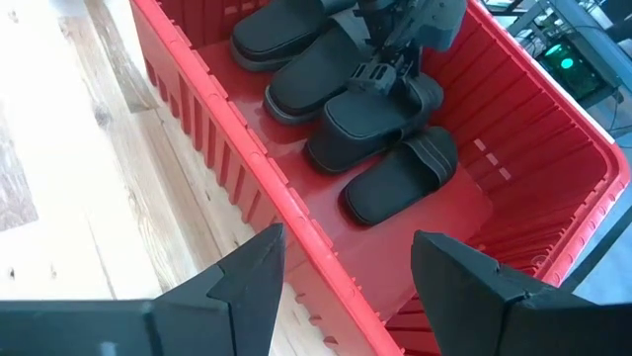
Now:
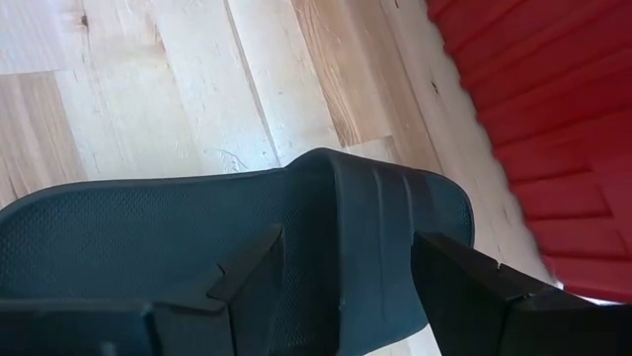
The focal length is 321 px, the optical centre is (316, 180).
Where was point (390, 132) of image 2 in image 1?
hidden
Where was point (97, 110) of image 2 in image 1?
hidden
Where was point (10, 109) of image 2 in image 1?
out of view
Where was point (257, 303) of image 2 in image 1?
on the gripper
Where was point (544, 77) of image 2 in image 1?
hidden
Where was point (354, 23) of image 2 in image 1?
[177, 221]
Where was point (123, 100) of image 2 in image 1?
hidden
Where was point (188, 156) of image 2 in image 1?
hidden
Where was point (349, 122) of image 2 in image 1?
[172, 284]
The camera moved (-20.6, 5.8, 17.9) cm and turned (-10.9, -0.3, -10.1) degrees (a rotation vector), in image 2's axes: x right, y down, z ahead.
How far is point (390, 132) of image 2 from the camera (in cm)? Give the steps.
Match in image 1: hidden, so can't triangulate
Estimated depth ≈ 22.9 cm
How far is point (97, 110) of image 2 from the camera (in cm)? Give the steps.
Match in image 1: hidden, so can't triangulate
Estimated depth ≈ 15.7 cm
